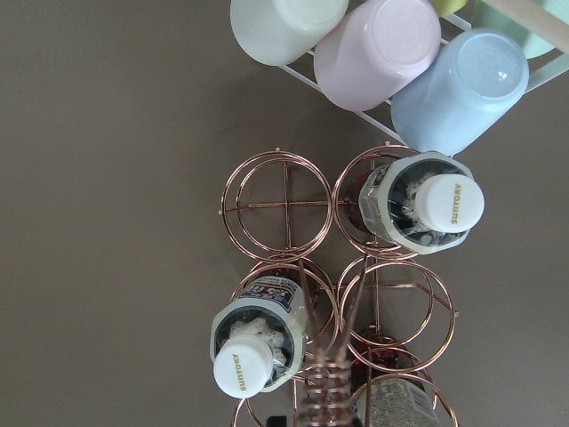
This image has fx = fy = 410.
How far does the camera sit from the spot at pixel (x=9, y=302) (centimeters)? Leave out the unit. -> 45.6
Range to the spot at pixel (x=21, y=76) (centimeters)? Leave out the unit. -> 44.3
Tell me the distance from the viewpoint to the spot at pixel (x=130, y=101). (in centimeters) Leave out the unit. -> 44.0
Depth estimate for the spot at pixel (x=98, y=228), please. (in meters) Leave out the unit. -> 0.448
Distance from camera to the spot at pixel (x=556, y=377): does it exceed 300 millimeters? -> Yes
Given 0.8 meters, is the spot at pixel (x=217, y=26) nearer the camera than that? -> Yes
